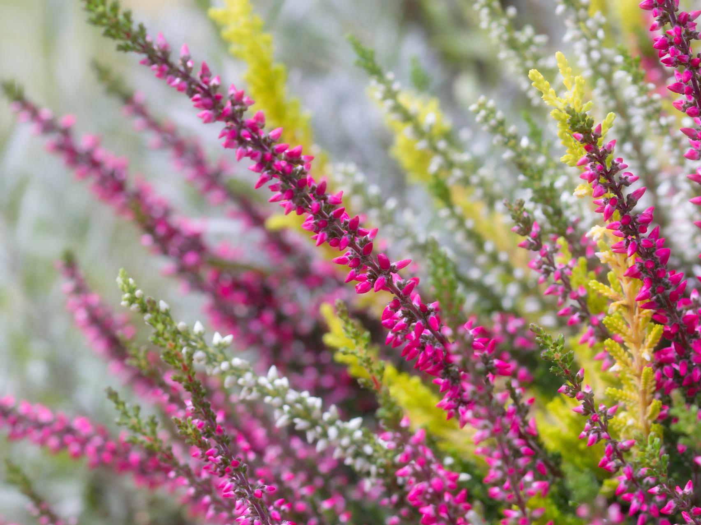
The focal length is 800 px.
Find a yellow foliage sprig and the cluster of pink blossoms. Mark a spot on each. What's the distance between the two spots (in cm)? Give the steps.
Yellow foliage sprig: at (629, 344), depth ≈ 16.8 cm
Cluster of pink blossoms: at (375, 274), depth ≈ 15.7 cm
Gap in the image plane ≈ 5.5 cm
Depth gap = 16.8 − 15.7 = 1.1 cm
Total distance = √(gap in the image plane² + depth gap²) = √(5.5² + 1.1²) = 5.6 cm
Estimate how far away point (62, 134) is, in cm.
24.7
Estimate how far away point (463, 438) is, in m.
0.212
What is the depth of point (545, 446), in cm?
19.3
